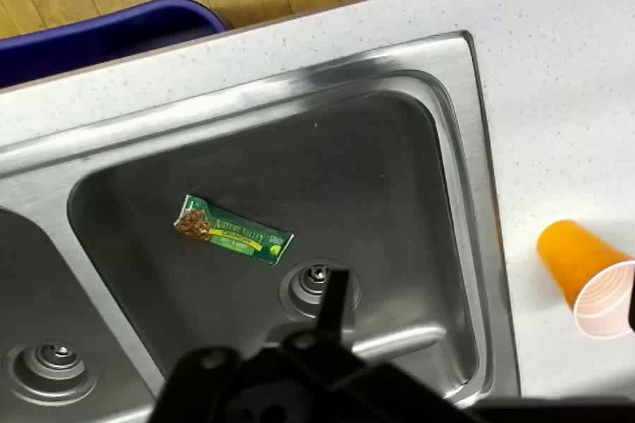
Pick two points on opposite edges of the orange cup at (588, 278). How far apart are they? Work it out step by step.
Actual span ≈ 7.4 cm
Endpoints: (562, 292), (630, 257)
Span in the image = sqrt((630 - 562)^2 + (292 - 257)^2) = 76 px
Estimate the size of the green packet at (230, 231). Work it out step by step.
Actual span ≈ 13.3 cm
Endpoints: (181, 212), (283, 252)
Span in the image = sqrt((283 - 181)^2 + (252 - 212)^2) = 110 px
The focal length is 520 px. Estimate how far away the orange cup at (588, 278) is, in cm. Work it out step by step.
Depth = focal length * actual span / span in the image = 520 * 7.4 / 76 = 50.6 cm
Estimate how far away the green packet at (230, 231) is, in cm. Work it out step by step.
Depth = focal length * actual span / span in the image = 520 * 13.3 / 110 = 62.9 cm
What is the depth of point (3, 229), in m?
0.597
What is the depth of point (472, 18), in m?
0.460
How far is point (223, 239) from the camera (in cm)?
64.7
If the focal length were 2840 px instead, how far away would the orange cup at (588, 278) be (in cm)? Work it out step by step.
Depth = focal length * actual span / span in the image = 2840 * 7.4 / 76 = 276.5 cm
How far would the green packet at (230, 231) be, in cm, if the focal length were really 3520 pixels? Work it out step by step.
Depth = focal length * actual span / span in the image = 3520 * 13.3 / 110 = 425.6 cm
